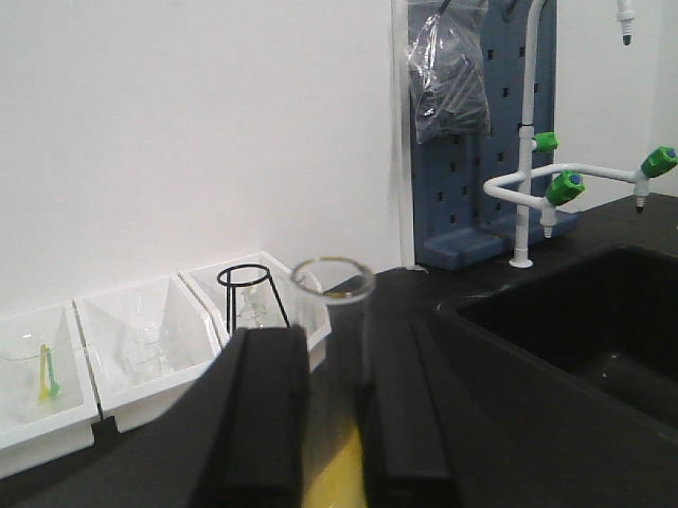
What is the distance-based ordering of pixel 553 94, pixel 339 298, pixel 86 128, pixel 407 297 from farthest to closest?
pixel 553 94, pixel 407 297, pixel 86 128, pixel 339 298

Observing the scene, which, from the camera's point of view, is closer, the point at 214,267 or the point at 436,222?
the point at 214,267

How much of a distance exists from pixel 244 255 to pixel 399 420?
33.61 inches

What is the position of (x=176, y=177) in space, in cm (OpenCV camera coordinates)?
(-23.8, -8.8, 82.9)

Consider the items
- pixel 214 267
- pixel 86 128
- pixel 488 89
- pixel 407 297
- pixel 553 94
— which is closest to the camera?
pixel 86 128

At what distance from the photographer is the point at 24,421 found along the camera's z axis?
685 millimetres

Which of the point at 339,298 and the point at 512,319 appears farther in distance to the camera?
the point at 512,319

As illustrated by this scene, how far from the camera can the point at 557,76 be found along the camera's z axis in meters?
1.20

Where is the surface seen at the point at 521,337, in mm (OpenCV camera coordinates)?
(374, 200, 1013)

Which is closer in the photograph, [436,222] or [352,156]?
[352,156]

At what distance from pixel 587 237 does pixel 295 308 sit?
737 mm

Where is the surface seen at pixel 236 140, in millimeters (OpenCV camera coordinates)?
(-149, -153, 864)

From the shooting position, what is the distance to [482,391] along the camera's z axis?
0.69 m

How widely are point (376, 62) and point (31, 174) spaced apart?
1.957 ft

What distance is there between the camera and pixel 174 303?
83.1 cm

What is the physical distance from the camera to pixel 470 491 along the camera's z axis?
2.60 inches

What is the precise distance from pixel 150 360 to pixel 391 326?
0.77 metres

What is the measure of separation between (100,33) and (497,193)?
26.44 inches

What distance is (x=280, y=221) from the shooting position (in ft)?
3.09

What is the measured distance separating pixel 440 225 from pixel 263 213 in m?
0.39

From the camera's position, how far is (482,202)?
45.09 inches

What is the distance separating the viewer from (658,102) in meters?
1.41

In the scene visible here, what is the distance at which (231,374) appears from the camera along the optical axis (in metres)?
0.09
